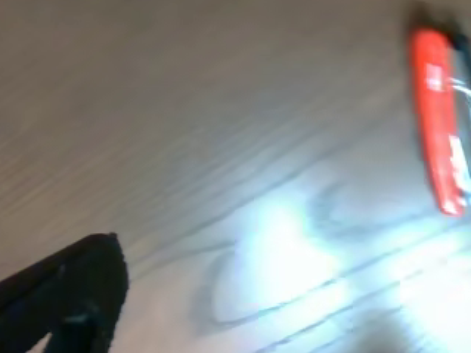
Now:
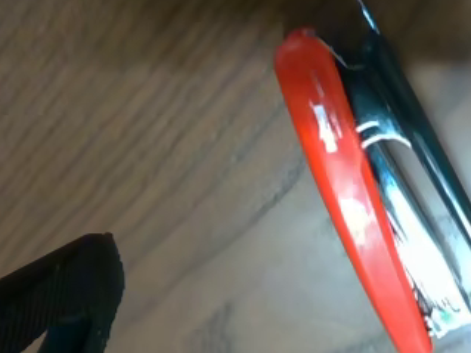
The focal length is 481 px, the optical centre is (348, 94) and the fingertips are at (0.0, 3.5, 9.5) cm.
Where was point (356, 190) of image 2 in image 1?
[442, 112]
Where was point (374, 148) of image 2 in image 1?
[454, 93]
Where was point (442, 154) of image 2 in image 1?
out of view
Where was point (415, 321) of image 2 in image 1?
[455, 193]
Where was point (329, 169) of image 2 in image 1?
[430, 99]
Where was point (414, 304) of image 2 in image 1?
[455, 184]
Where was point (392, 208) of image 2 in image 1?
[454, 128]
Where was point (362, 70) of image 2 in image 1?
[458, 53]
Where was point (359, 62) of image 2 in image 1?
[457, 49]
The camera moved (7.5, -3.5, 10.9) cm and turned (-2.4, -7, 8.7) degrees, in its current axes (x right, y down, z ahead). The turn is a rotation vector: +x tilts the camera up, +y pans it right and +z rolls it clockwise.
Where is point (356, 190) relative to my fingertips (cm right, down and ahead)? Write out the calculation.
Match in image 1: (442, 112)
Lens distortion: small
With the camera's turn undone = (442, 112) rotated by (2.4, 7, -8.7) degrees = (505, 73)
Disparity in x = 505 - 356 = 149 px
Pixels from centre = 505 - 348 = 157 px
Depth = (focal length * move right - pixels from centre * move ahead) / disparity = (481 * 7.5 - 157 * 10.9) / 149 = (3607.5 - 1711.3) / 149 = 1896.2 / 149 = 12.7 cm
Right of the camera = (x - centre x) * depth / focal length = (356 - 348) * 12.7 / 481 = 0.2 cm
Down from the camera = (y - centre y) * depth / focal length = (190 - 94) * 12.7 / 481 = 2.5 cm
From the fingertips = (right, down, depth) - fingertips = (0.2, 2.5, 12.7) - (0.0, 3.5, 9.5) = (0.2, -1.0, 3.2) cm
Would closing now pinch that exact spot? no
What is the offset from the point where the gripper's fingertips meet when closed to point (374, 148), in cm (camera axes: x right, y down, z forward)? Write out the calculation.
Match in image 1: (454, 93)
Lens distortion: small
With the camera's turn undone = (454, 93) rotated by (2.4, 7, -8.7) degrees = (515, 51)
Disparity in x = 515 - 374 = 141 px
Pixels from centre = 515 - 348 = 167 px
Depth = (focal length * move right - pixels from centre * move ahead) / disparity = (481 * 7.5 - 167 * 10.9) / 141 = (3607.5 - 1820.3) / 141 = 1787.2 / 141 = 12.7 cm
Right of the camera = (x - centre x) * depth / focal length = (374 - 348) * 12.7 / 481 = 0.7 cm
Down from the camera = (y - centre y) * depth / focal length = (148 - 94) * 12.7 / 481 = 1.4 cm
From the fingertips = (right, down, depth) - fingertips = (0.7, 1.4, 12.7) - (0.0, 3.5, 9.5) = (0.7, -2.1, 3.2) cm
Would closing now pinch that exact spot? no
